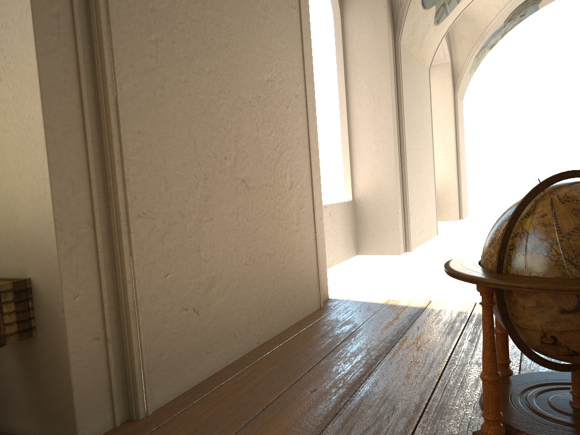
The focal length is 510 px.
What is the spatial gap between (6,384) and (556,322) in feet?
10.6

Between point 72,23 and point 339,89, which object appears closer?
point 72,23

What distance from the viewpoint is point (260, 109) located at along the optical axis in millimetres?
5007

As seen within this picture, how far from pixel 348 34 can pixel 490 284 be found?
8.84 metres

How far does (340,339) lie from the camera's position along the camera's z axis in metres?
4.79

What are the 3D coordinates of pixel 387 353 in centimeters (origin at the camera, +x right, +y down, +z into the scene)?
(84, 116, 433)

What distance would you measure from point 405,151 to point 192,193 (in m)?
7.18

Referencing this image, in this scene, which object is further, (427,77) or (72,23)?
(427,77)

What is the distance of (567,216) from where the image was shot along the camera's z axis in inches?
89.2

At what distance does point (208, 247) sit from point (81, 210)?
1213 mm

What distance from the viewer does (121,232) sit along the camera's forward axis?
129 inches

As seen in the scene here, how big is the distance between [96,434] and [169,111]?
2.23 meters

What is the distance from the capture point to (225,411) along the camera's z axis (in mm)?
3388

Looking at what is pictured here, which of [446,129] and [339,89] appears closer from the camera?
[339,89]

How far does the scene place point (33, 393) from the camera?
3153 millimetres

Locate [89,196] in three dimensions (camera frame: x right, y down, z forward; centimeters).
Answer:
(-125, -13, 318)

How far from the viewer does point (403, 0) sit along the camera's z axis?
991 cm

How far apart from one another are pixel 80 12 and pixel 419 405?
327cm

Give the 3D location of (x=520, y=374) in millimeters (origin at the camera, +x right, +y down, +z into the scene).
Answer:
(1383, 945, 3036)

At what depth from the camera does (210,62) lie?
4264 mm

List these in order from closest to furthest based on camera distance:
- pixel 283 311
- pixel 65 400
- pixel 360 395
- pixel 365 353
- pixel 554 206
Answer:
pixel 554 206, pixel 65 400, pixel 360 395, pixel 365 353, pixel 283 311

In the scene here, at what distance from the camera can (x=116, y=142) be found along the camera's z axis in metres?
3.28

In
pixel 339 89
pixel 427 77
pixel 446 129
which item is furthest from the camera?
pixel 446 129
